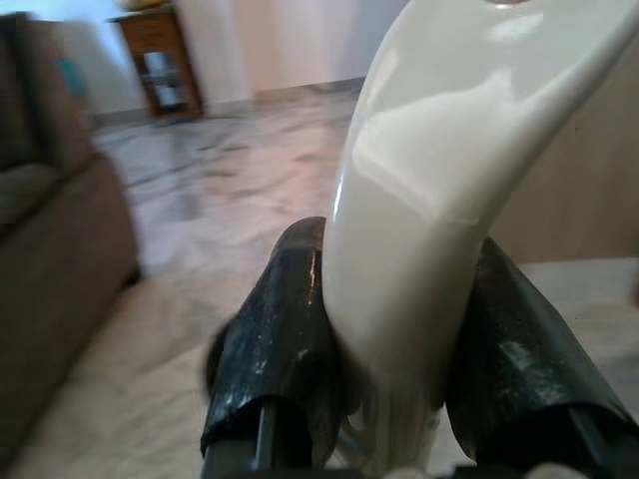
Out of point <27, 269> and point <409, 461>, the one further from the camera is point <27, 269>.
Out of point <512, 272> and point <29, 250>, the one further from the camera is point <29, 250>.
Out of point <29, 58> and point <350, 405>, the one further from the camera is point <29, 58>.
The image puts point <579, 98> at a depth of 60 mm.
